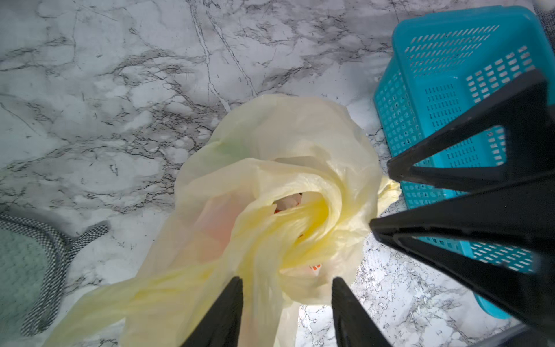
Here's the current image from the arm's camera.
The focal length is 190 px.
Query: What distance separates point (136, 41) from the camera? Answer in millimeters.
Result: 281
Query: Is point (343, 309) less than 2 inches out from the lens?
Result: Nope
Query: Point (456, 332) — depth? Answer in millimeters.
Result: 313
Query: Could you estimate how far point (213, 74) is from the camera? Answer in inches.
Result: 11.6
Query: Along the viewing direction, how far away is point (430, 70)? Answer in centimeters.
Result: 33.2
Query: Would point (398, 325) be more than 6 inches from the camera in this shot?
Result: Yep
